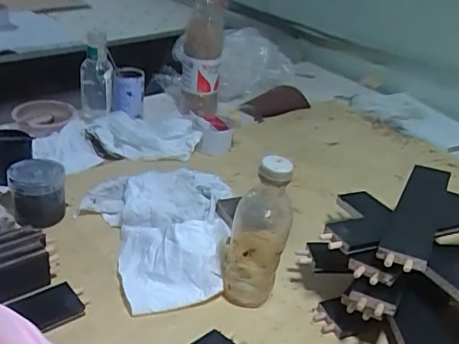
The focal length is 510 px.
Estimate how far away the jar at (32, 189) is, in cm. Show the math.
Edge pixels: (36, 158), (36, 227)
True size ≈ 10.5 cm
Apparent size = 227 - 158 = 69 px
Distance from the camera = focal length · true size / apparent size = 510 · 10.5 / 69 = 77.6 cm
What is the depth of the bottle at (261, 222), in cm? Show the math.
Edge pixels: (282, 156), (235, 305)
True size ≈ 19.6 cm
Apparent size = √((282 - 235)² + (305 - 156)²) = 156 px
Distance from the camera = focal length · true size / apparent size = 510 · 19.6 / 156 = 64.1 cm
